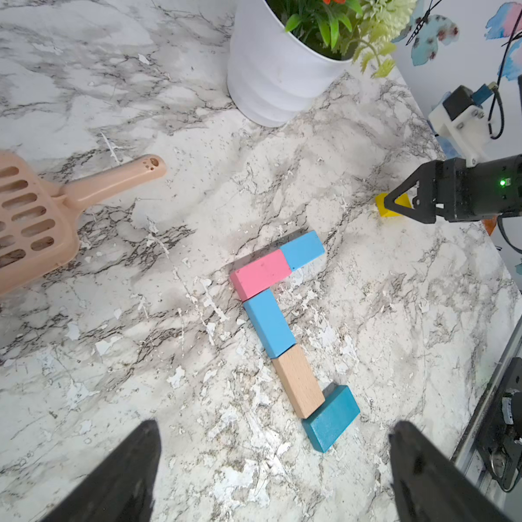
**Vertical misalignment, gripper frame, to the white plant pot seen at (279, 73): how much and which way? [millimetres] A rough figure will do.**
up 117 millimeters

**Determine if the light blue block seen at (302, 249) is positioned left of the end effector. Yes or no?**
no

**how far in front of the tool tip is the light blue block seen at (302, 249), along the approach
[millimetres] A rough figure will do.**
240 millimeters

**What's the remaining forward stroke to the white plant pot? [millimetres] A rough figure will do.**
279 millimeters

